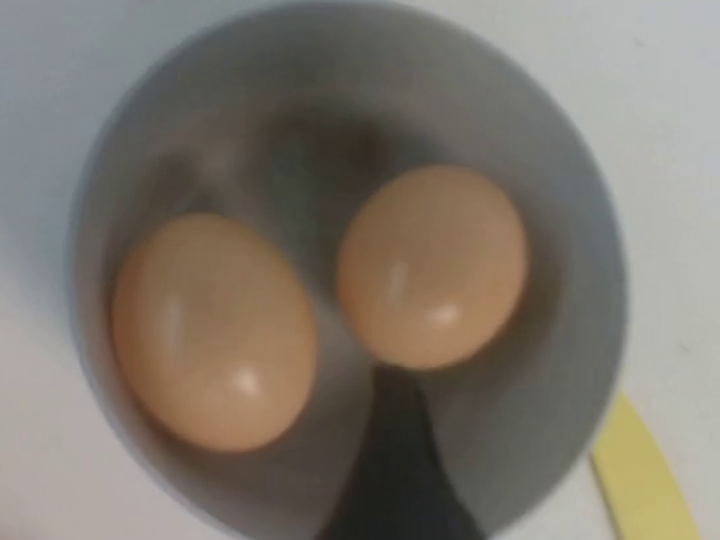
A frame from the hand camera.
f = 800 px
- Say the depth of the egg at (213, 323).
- Its depth is about 16.8 cm.
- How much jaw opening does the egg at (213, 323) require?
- My estimate is 4.5 cm.
